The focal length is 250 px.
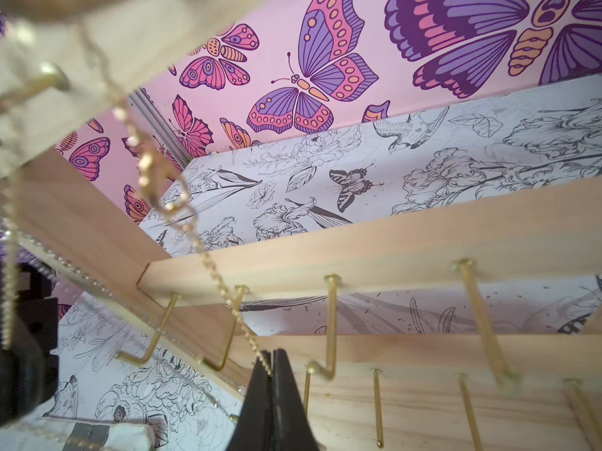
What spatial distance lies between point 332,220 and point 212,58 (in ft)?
1.422

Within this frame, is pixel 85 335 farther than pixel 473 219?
Yes

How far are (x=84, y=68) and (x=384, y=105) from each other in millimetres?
500

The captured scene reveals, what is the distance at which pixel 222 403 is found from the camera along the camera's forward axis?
10.02 inches

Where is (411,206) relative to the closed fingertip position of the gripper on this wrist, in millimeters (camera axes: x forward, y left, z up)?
(229, -141, 71)

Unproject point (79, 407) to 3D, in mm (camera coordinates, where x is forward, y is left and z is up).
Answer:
(314, 302, -232)

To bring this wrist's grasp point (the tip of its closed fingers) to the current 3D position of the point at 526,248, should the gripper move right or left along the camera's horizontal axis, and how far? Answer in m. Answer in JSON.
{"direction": "right", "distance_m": 0.068}

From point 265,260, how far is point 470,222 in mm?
69

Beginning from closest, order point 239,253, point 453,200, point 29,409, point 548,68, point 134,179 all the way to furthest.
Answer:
point 29,409 < point 239,253 < point 453,200 < point 548,68 < point 134,179

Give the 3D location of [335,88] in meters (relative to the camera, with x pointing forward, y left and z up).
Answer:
(0.489, -0.062, 0.244)

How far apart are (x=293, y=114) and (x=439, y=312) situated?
456mm

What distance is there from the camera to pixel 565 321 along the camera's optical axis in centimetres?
21.0

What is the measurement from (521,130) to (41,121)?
0.440 meters

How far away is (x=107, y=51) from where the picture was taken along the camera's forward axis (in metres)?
0.057

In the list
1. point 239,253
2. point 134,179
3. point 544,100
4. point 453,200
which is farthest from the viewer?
point 134,179

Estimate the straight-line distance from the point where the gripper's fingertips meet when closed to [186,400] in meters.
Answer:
0.247

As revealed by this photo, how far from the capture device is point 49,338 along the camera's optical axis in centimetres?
12.0

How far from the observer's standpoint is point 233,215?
0.461m

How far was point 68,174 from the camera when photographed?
0.114 meters

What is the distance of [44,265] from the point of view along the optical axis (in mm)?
127

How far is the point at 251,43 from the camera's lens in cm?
47.5

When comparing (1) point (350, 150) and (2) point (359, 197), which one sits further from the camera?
(1) point (350, 150)

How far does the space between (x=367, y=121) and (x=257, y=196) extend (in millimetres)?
258

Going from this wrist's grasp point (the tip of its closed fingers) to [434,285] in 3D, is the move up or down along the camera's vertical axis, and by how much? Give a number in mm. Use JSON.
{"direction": "up", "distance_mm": 31}

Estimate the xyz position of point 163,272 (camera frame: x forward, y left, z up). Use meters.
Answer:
(0.123, 0.071, -0.022)

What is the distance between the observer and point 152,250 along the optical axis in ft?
0.465

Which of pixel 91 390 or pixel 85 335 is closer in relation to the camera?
pixel 91 390
